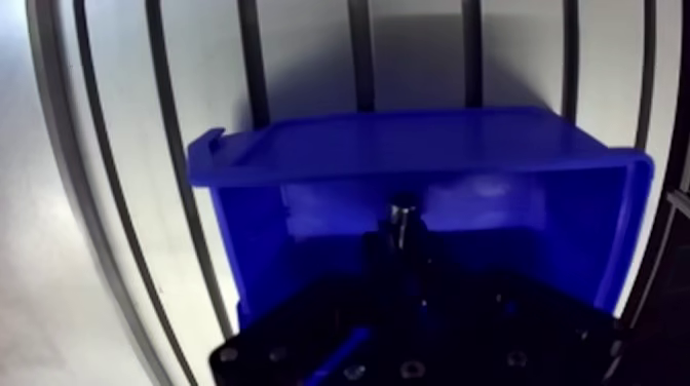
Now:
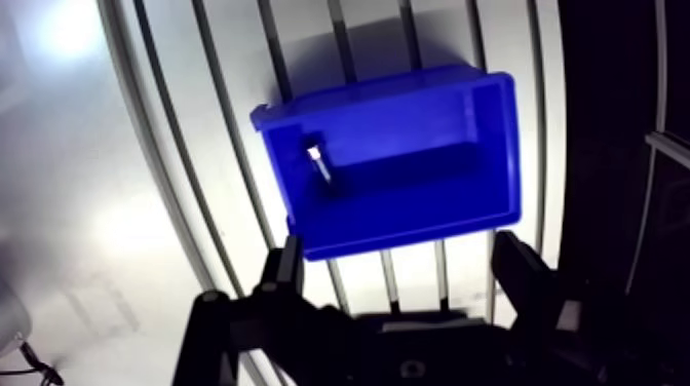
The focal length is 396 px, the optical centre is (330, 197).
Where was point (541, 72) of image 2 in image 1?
[642, 138]
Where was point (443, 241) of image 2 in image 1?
hidden
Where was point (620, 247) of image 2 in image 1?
hidden
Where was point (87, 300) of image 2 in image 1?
[13, 322]
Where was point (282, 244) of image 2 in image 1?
[237, 321]
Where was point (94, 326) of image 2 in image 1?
[23, 350]
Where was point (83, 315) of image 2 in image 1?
[11, 336]
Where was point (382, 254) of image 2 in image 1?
hidden
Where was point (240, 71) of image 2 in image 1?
[195, 70]
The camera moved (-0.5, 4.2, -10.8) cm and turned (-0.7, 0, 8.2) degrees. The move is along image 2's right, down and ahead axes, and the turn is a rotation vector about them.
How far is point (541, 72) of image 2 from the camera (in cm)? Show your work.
In image 1: (642, 138)
Lens distortion: too large to triangulate
Depth by eye ≈ 27.0 cm
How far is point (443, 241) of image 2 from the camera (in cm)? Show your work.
In image 1: hidden, so can't triangulate
Depth by eye ≈ 35.0 cm
